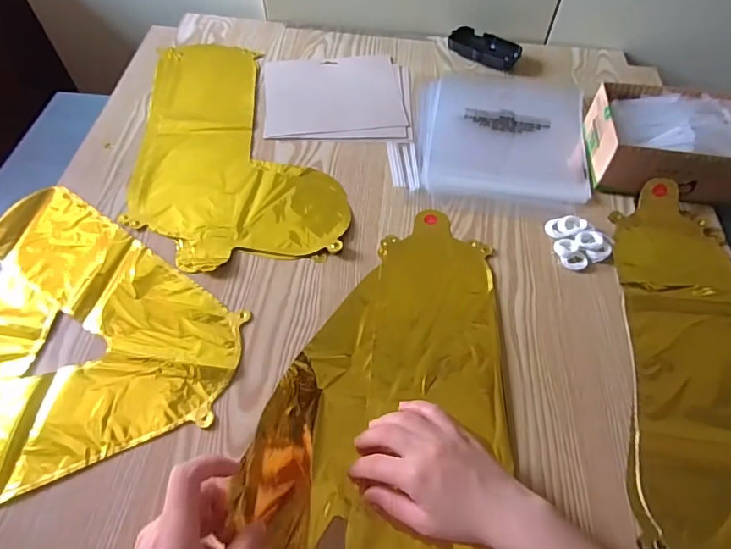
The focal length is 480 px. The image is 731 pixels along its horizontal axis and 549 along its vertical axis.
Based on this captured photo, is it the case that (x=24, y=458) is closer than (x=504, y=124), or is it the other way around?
(x=24, y=458)

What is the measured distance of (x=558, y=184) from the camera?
609mm

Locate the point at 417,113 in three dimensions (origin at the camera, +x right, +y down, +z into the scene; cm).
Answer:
(7.4, -22.9, 67.8)

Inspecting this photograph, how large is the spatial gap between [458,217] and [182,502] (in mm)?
416

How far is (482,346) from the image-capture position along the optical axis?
476mm

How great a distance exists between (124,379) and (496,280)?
388mm

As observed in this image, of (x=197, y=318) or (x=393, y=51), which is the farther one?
(x=393, y=51)

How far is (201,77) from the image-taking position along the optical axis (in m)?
0.711

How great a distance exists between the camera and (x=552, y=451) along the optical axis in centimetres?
42.7

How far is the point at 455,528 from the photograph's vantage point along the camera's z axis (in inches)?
13.79

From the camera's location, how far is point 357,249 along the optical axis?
543mm

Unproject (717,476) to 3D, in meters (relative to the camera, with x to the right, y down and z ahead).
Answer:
(0.297, 0.170, 0.409)

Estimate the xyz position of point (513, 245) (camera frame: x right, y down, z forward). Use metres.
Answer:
(0.170, -0.034, 0.554)

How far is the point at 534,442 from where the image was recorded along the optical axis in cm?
43.1

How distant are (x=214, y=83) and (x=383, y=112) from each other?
0.255 meters

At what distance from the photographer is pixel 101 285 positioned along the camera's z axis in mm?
511

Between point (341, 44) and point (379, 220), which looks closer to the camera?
point (379, 220)

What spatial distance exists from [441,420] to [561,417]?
0.126 metres

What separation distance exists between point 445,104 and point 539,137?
0.456 feet

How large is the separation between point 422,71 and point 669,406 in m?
0.555

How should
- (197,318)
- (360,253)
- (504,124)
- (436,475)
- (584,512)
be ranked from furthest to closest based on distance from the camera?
(504,124)
(360,253)
(197,318)
(584,512)
(436,475)

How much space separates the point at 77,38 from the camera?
923 mm

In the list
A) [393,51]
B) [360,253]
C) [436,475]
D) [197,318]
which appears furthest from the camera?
[393,51]
